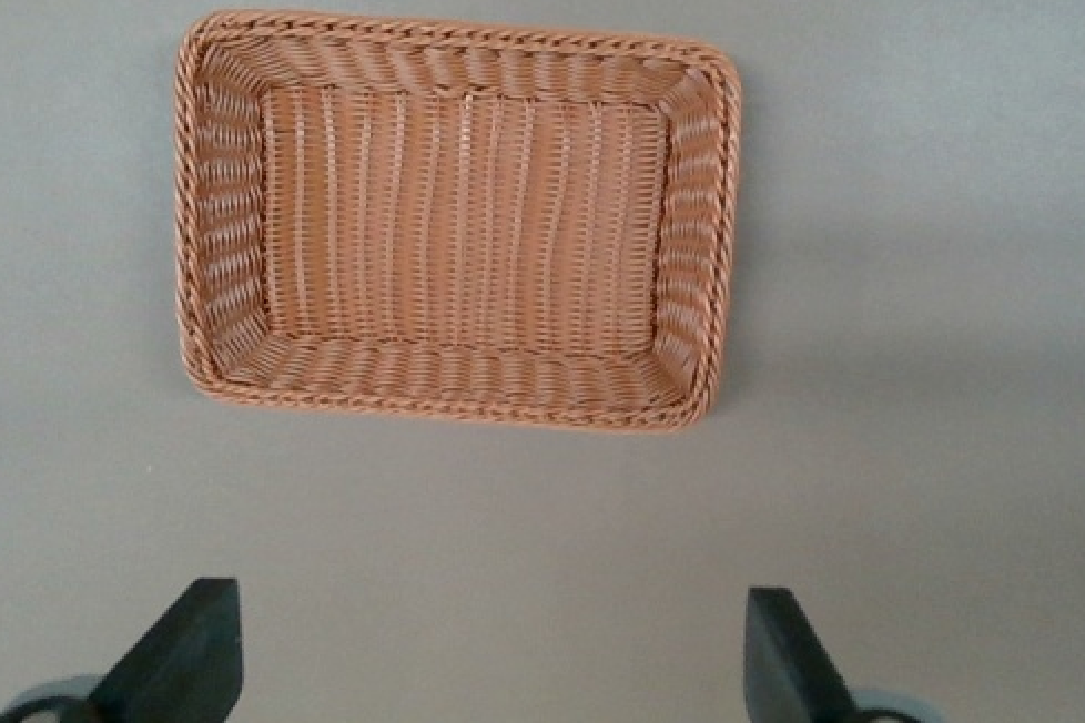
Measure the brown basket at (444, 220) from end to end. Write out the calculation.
Physical size ≈ 34.2 cm
Opposite edges: (179, 201), (730, 239)
Size in the image = sqrt((730 - 179)^2 + (239 - 201)^2) = 552 px
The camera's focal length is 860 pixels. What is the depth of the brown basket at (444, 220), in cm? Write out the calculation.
Distance = focal length * physical size / size in the image = 860 * 34.2 / 552 = 53.3 cm
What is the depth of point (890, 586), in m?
0.636
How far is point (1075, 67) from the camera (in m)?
0.575
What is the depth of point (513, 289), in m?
0.595
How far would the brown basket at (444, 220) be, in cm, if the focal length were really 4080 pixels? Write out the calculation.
Distance = focal length * physical size / size in the image = 4080 * 34.2 / 552 = 252.8 cm
